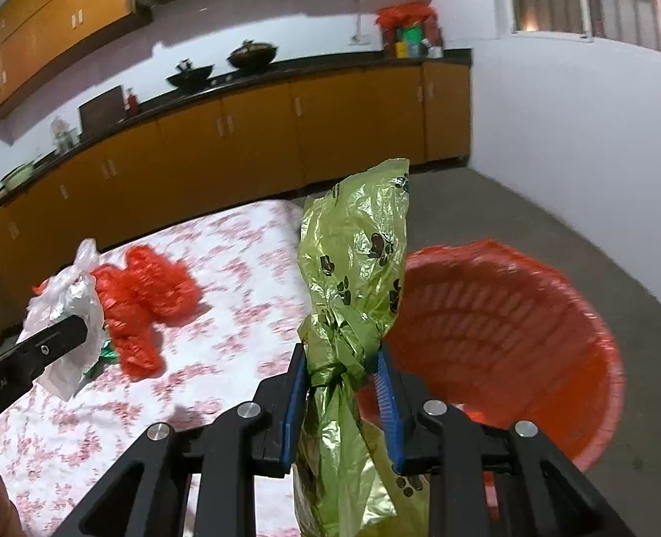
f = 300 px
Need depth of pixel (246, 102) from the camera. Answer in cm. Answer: 140.1 centimetres
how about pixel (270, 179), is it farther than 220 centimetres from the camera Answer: nope
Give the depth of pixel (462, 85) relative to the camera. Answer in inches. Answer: 61.3 inches
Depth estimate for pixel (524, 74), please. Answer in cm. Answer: 111.9 centimetres
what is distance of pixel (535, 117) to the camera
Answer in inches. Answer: 46.4 inches
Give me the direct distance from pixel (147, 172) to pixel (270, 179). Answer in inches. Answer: 29.0 inches
